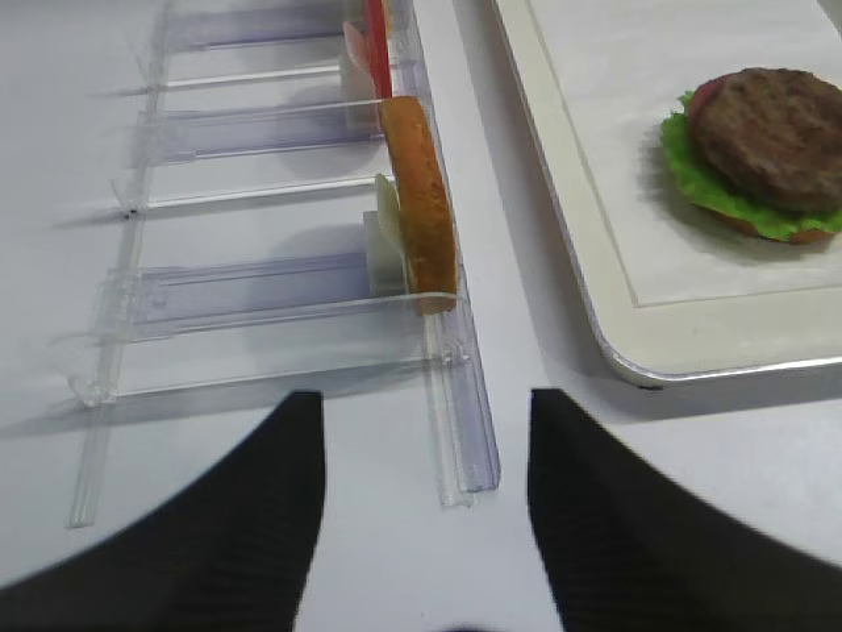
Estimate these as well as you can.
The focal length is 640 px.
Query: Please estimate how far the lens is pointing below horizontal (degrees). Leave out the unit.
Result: 59
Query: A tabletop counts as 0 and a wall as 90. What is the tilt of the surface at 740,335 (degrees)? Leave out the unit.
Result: 1
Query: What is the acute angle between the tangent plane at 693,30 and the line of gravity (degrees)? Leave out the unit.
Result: 90
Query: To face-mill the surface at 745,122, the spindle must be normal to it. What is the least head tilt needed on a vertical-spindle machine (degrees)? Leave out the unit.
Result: 9
